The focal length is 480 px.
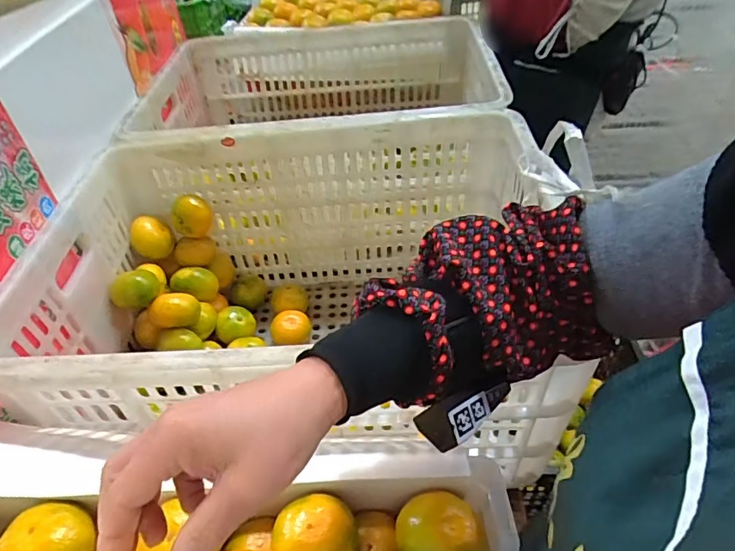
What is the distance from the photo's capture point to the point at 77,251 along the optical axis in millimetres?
621

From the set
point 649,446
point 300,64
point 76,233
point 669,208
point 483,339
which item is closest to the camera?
point 649,446

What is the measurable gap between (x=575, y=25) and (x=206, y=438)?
1.051 metres

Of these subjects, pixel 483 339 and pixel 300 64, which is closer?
pixel 483 339

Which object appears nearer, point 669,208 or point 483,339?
point 669,208

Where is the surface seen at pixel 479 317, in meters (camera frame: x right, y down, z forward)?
(0.069, 0.026, 0.302)

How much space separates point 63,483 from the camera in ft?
1.242

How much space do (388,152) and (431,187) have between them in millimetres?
92

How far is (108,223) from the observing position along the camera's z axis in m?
0.672

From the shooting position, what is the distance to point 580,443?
258mm

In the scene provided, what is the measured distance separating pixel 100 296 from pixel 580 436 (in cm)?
61.4

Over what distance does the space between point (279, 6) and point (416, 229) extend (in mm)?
908

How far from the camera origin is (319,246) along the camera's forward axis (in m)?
0.829

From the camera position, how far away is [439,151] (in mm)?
735

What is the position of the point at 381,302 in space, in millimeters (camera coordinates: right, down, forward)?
(8, 17, 296)

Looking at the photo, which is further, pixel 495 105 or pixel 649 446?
pixel 495 105

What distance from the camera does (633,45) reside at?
107.1cm

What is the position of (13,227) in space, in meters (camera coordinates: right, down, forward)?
(-0.385, -0.052, 0.512)

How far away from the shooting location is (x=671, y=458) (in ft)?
0.651

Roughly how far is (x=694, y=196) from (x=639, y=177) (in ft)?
5.976

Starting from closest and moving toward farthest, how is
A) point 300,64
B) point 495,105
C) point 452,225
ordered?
point 452,225 → point 495,105 → point 300,64

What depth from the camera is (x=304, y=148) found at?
707 millimetres

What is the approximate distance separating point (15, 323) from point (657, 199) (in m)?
0.573
